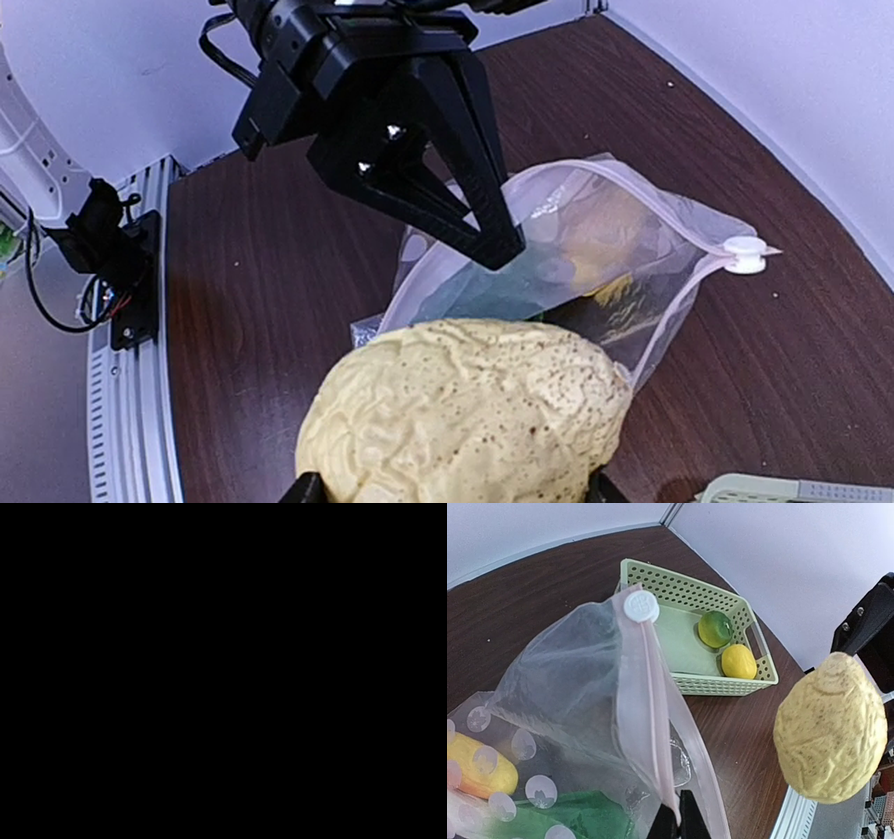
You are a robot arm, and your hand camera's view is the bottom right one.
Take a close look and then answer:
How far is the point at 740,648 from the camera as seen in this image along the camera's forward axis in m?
0.436

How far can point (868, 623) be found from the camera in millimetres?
106

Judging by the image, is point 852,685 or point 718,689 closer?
point 852,685

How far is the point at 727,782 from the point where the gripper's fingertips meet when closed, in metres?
0.304

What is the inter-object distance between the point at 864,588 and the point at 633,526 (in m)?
0.675

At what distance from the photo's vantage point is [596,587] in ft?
1.305

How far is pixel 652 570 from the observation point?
14.83 inches

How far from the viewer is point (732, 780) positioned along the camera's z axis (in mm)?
367

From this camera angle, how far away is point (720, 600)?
0.473 meters

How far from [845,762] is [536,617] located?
1.285 feet

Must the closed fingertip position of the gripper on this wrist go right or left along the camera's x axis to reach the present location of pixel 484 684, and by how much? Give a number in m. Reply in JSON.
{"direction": "left", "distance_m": 0.249}

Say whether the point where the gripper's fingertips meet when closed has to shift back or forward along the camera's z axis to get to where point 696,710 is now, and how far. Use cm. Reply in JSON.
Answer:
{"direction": "forward", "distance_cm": 29.7}

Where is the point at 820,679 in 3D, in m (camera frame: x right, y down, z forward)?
(0.063, 0.001, 0.090)

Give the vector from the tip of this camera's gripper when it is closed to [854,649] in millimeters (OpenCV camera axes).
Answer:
(102, -70, 17)

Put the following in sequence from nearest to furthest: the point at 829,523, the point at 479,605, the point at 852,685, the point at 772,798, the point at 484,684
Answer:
the point at 852,685 → the point at 484,684 → the point at 479,605 → the point at 772,798 → the point at 829,523

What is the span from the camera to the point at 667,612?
45.7 cm

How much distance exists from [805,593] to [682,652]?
443mm

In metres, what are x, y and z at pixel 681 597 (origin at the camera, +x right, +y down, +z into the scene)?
(0.011, -0.160, 0.446)

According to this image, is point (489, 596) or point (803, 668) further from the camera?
point (803, 668)

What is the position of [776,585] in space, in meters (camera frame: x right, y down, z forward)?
(0.300, -0.276, 0.621)

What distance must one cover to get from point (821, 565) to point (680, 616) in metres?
0.437

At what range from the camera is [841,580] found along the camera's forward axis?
50.4cm

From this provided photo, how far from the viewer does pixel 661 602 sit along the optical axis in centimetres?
45.2

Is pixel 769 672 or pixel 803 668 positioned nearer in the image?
pixel 769 672

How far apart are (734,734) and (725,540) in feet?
1.859

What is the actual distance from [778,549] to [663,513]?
37.7 cm

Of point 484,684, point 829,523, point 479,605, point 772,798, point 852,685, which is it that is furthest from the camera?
point 829,523
